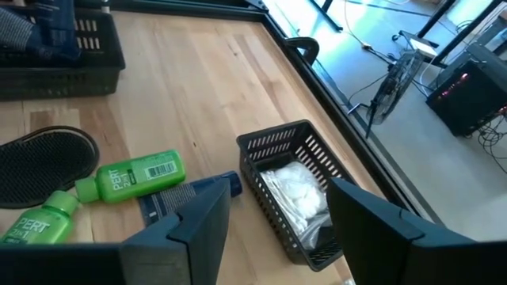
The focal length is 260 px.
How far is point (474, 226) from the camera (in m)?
1.662
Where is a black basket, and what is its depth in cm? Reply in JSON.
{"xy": [287, 142], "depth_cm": 34.4}
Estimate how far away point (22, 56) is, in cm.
29.6
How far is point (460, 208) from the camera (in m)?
1.722
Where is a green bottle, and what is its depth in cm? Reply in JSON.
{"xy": [131, 178], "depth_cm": 24.6}
